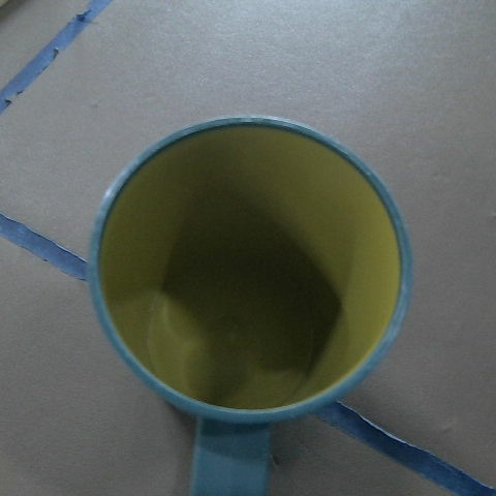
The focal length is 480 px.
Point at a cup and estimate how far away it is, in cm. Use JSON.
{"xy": [249, 268], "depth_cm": 21.2}
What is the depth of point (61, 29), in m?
0.271
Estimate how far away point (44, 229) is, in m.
0.222
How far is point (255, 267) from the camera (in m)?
0.211
